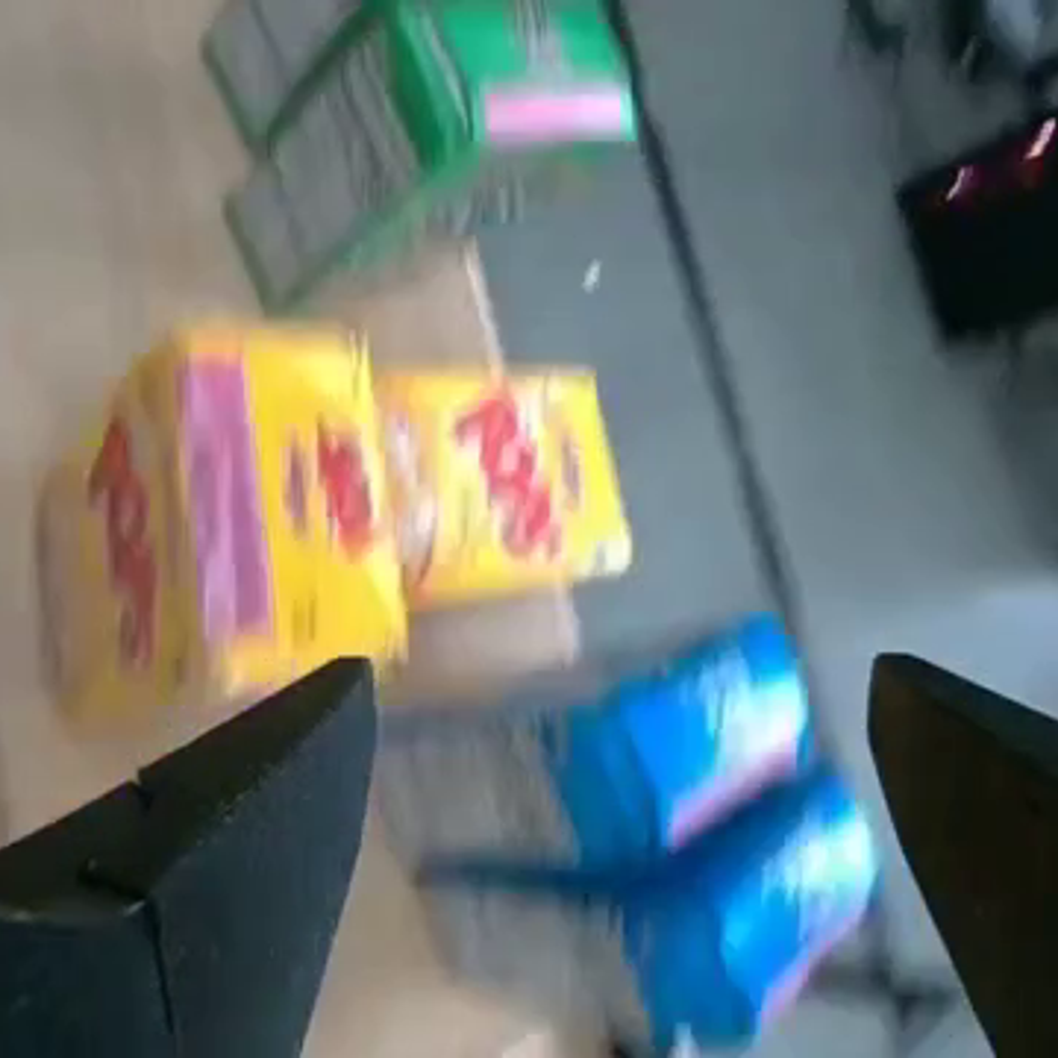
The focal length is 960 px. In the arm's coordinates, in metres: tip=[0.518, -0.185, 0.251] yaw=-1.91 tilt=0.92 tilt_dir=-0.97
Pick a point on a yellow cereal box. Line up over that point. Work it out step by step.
Yellow cereal box: at (504, 480)
Where the gripper would land: (89, 792)
Offset right in the picture: about 0.091 m
Offset up in the picture: about 0.099 m
Picture right, in the arm's axes = (cos(yaw), sin(yaw)) = (cos(-1.91), sin(-1.91)) = (-0.333, -0.943)
Picture up, in the arm's axes = (-sin(yaw), cos(yaw)) = (0.943, -0.333)
Move = offset right * picture right + offset up * picture up = 0.091 * (-0.333, -0.943) + 0.099 * (0.943, -0.333) = (0.063, -0.119) m
Goal = tip + move = (0.518, -0.185) + (0.063, -0.119) = (0.581, -0.304) m
Length of the move = sqrt(0.063^2 + (-0.119)^2) = 0.135 m
Lined up before moving (within 0.02 m)? 0.135 >= 0.02, so no
